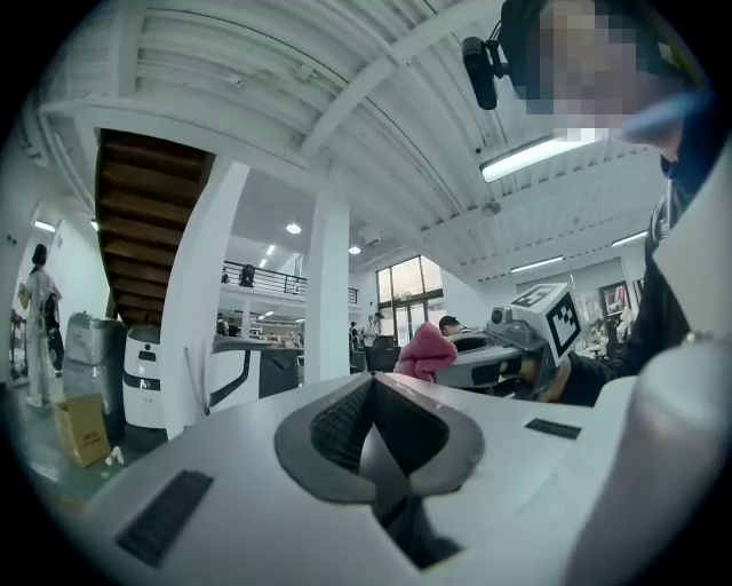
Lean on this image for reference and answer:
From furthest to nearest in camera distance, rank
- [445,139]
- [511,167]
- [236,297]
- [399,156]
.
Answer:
[236,297] → [399,156] → [445,139] → [511,167]

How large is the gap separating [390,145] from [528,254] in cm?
371.7

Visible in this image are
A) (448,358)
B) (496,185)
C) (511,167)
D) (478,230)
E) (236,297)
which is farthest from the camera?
(236,297)

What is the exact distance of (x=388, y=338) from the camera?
212.3 centimetres

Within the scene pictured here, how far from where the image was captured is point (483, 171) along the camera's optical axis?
3.543ft

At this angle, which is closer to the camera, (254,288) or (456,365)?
(456,365)

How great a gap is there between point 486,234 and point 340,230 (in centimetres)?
259.9

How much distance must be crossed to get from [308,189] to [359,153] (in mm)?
575

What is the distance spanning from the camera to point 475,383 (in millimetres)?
139

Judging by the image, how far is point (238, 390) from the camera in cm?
93.8

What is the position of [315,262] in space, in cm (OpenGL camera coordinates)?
(-40.0, 18.4, -122.7)

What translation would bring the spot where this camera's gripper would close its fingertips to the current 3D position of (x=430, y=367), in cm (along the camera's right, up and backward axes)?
(4.3, -1.4, -2.3)

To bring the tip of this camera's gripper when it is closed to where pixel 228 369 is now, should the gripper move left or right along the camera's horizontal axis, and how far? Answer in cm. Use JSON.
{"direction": "left", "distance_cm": 100.8}

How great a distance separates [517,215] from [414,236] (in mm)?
1663

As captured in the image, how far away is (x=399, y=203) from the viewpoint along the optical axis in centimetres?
198.6

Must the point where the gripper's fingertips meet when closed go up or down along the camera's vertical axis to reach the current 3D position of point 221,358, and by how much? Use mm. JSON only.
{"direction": "down", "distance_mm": 454}

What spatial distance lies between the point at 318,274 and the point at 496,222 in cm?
272.6

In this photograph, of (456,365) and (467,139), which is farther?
(467,139)

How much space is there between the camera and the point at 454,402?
0.066 metres

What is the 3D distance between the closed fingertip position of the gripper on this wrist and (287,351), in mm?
1379

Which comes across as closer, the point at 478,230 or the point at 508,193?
the point at 508,193

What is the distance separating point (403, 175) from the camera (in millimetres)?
1587

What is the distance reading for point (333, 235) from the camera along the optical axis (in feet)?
4.085

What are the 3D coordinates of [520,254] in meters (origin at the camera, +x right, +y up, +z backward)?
(3.275, 0.714, -2.993)

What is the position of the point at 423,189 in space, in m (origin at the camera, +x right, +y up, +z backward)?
(0.612, 1.112, -1.752)

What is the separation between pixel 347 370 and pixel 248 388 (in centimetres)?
74.9

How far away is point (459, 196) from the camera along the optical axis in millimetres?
1810
